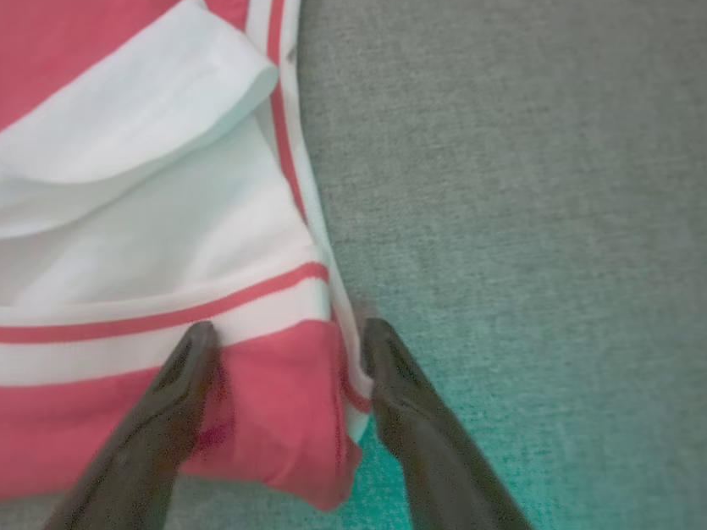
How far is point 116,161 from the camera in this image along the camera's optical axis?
10.4cm

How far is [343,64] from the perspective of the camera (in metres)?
0.121

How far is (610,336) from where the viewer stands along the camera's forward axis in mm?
106

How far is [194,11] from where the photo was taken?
11.2 centimetres

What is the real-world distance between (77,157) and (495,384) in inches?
4.77

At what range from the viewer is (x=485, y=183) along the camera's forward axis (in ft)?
0.371

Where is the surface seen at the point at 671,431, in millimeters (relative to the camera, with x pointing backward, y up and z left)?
(-102, -38, -71)

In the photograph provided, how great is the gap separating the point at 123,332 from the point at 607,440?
0.118 m

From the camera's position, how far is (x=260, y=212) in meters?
0.110

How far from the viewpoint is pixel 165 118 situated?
10.6 cm

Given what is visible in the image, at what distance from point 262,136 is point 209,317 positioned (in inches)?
1.98

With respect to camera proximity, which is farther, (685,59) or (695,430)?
(685,59)

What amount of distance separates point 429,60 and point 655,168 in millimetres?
63

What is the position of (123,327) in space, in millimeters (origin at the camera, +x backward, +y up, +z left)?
(-101, -16, 60)

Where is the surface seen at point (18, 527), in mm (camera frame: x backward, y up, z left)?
(-89, -68, 86)

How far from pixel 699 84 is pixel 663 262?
5.2cm

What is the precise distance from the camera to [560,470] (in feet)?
0.321

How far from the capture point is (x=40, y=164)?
0.104 meters

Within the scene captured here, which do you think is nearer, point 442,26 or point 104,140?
point 104,140

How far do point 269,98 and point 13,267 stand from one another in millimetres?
85
